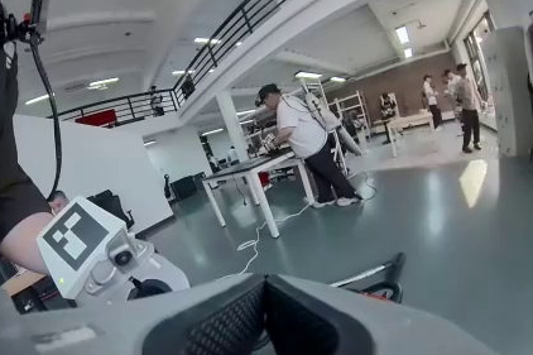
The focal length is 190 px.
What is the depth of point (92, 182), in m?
2.675
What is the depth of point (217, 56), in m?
3.954
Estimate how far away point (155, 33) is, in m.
4.336
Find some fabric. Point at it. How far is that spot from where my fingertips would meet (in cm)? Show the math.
Where the fingertips would meet: pixel (255, 268), depth ≈ 10.7 cm
Fabric: pixel (308, 137), depth ≈ 177.2 cm
Ahead = object depth − fingertip depth = 177.2 − 10.7 = 166.5 cm
Right of the fingertips ≈ 40.1 cm
Down from the fingertips ≈ -44.6 cm
Total distance = √(ahead² + right² + down²) = √(166.5² + 40.1² + (-44.6)²) = 177.0 cm
